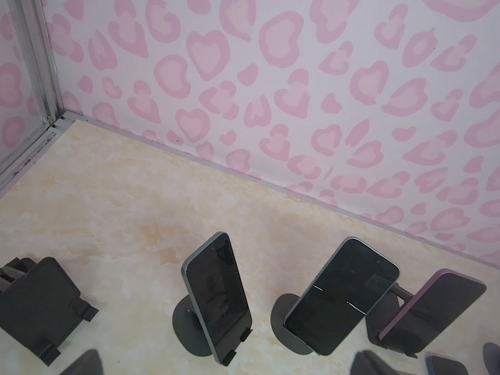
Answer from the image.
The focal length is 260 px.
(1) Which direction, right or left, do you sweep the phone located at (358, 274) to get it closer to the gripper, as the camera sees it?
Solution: left
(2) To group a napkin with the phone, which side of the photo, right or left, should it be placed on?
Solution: right
